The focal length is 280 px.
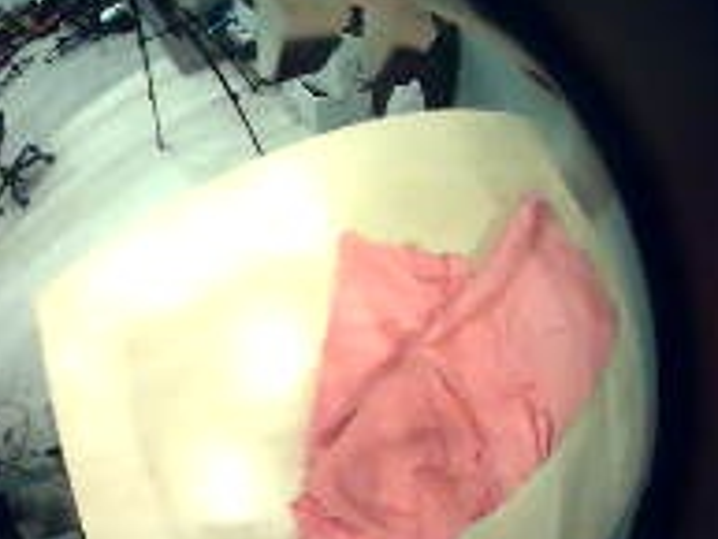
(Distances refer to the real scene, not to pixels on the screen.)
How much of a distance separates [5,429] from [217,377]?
177.4cm

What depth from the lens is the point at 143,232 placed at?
0.31m

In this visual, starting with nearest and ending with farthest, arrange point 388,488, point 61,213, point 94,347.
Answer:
point 388,488
point 94,347
point 61,213

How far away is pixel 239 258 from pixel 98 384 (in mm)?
239

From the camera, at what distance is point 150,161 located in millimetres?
1296

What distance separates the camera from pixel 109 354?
23.0 centimetres

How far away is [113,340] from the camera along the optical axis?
0.785ft

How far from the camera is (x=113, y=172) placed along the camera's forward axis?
1.25 m

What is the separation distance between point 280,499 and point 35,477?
42.63 inches

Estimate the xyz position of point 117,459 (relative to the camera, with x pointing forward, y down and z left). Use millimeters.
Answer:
(179, 208, 247)

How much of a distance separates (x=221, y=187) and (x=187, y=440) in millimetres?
317

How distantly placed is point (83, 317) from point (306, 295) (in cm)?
29.4

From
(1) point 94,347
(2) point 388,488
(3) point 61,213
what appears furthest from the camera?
(3) point 61,213

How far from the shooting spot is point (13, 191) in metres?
1.02

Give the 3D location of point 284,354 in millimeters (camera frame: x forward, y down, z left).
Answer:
(274, 83, 69)

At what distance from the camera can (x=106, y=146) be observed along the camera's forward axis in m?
1.34

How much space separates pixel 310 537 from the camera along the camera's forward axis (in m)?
0.15

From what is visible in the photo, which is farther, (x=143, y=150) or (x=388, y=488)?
(x=143, y=150)

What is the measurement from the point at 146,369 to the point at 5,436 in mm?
1692

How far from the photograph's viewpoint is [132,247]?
0.30 metres

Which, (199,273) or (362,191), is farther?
(362,191)

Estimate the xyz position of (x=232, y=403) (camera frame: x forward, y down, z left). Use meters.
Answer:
(0.243, 0.131, 0.115)
